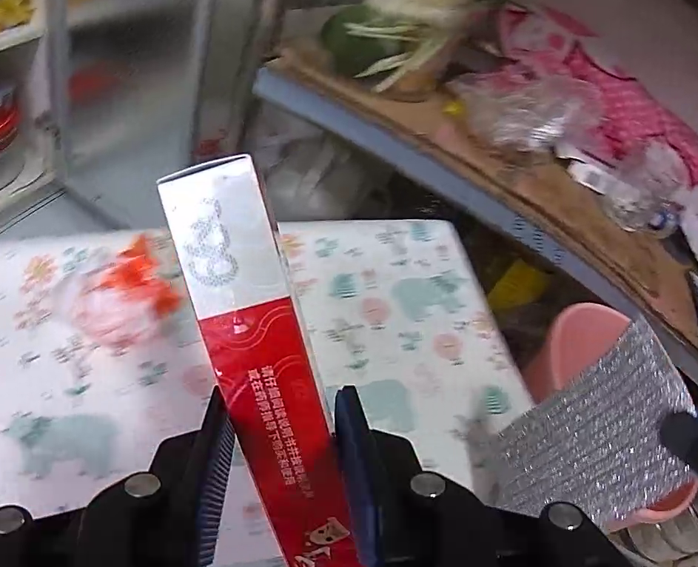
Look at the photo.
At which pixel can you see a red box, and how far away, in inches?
(261,362), 4.2 inches
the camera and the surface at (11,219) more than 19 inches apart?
Yes.
